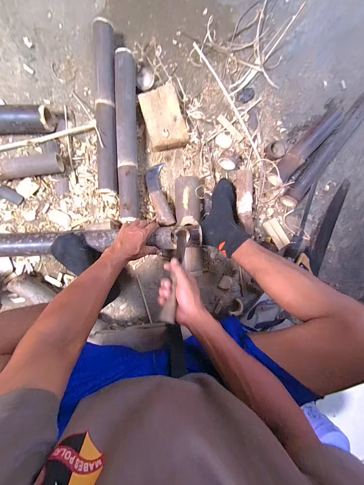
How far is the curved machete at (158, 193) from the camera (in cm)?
63.6
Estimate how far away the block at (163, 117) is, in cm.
61.9
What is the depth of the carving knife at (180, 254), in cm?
46.0
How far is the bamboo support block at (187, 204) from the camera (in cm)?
64.1
